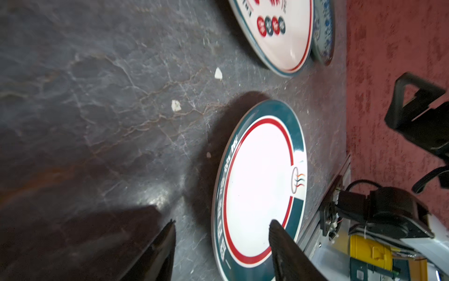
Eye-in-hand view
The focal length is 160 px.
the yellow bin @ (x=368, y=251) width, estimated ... 9 centimeters
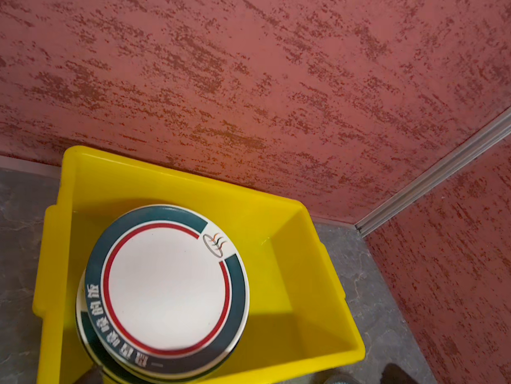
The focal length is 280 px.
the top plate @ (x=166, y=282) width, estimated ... 18 centimeters
